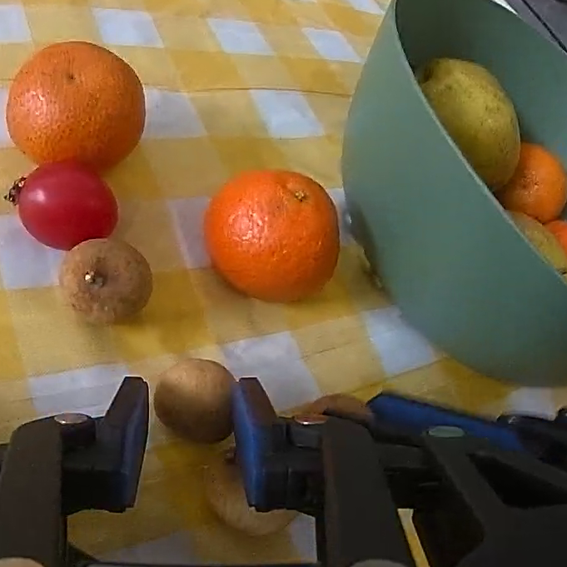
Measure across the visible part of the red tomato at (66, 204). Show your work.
Actual span ≈ 2.9 cm
Edge pixels: (22, 225), (108, 186)
Span in the image = √((108 - 22)² + (225 - 186)²) = 94 px
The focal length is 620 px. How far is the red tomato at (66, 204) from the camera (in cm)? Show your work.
Depth = focal length × actual span / span in the image = 620 × 2.9 / 94 = 19.1 cm
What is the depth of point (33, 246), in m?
0.196
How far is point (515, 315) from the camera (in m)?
0.180
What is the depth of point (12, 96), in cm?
19.7
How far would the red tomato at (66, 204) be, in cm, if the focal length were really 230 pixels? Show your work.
Depth = focal length × actual span / span in the image = 230 × 2.9 / 94 = 7.1 cm
